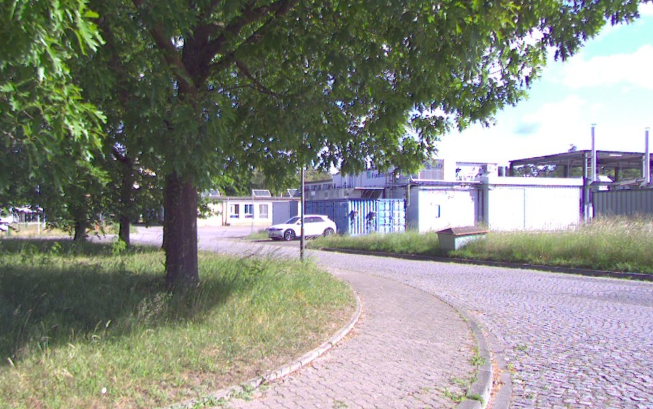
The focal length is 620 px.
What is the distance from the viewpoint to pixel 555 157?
62820 mm

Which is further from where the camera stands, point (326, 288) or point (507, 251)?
point (507, 251)

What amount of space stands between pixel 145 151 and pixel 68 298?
2303 mm

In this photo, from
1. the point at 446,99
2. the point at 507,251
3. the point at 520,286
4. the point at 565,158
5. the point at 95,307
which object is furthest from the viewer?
the point at 565,158

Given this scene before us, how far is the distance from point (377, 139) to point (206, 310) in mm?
3378

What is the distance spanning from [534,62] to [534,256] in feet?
43.7

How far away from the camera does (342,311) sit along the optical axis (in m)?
8.87

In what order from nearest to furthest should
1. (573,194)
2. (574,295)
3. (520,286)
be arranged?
(574,295) → (520,286) → (573,194)

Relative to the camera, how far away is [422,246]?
85.7 feet

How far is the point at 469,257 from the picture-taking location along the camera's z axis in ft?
77.1

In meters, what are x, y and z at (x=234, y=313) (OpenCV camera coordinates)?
(-1.16, 1.31, 7.67)

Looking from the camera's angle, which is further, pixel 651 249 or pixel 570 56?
pixel 651 249

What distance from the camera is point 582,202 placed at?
5352cm

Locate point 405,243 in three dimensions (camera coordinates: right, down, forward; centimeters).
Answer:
(321, 159, 2740)

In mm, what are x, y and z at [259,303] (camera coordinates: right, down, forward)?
(-859, 1204, 7742)

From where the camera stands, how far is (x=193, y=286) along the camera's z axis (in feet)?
28.3

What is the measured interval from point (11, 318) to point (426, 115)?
6.61 metres

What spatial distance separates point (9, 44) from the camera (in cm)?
294

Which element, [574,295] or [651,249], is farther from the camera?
[651,249]

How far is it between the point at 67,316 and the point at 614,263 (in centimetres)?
1674

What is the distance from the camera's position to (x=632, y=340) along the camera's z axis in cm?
842

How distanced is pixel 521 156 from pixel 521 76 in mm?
59415

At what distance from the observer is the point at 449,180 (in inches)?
1867
